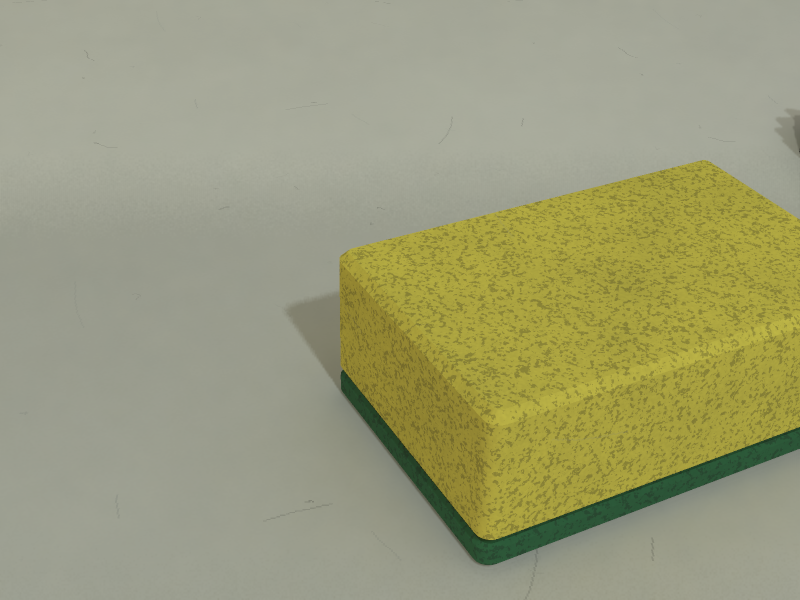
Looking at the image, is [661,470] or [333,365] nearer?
[661,470]

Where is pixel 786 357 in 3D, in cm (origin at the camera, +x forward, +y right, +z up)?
(26.7, 8.1, -1.2)

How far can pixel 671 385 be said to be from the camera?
0.830 ft

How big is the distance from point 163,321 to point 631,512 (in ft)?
0.429

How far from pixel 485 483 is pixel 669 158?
197 mm

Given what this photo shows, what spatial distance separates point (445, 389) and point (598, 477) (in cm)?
3.7

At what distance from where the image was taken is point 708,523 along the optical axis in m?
0.268

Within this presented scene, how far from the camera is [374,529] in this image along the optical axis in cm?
26.5

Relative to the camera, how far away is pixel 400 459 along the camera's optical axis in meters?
0.279

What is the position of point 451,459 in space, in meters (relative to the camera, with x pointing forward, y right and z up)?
(0.254, 0.010, -0.032)

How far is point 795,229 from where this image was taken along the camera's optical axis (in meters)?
0.294

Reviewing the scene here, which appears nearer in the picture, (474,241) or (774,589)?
(774,589)

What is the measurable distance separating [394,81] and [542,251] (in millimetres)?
189

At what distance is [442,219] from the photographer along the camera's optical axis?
37.4 cm

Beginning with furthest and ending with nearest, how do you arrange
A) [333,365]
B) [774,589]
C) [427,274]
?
[333,365] → [427,274] → [774,589]

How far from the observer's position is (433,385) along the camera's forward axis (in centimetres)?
25.3

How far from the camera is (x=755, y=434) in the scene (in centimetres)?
27.6
